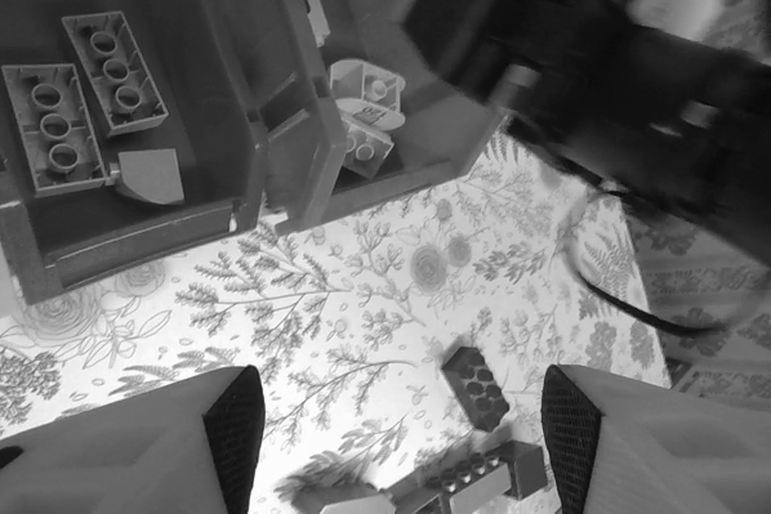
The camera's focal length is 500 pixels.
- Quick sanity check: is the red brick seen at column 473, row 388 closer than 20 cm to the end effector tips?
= No
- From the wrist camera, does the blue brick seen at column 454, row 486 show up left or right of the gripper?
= right
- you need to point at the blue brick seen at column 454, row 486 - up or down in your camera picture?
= down
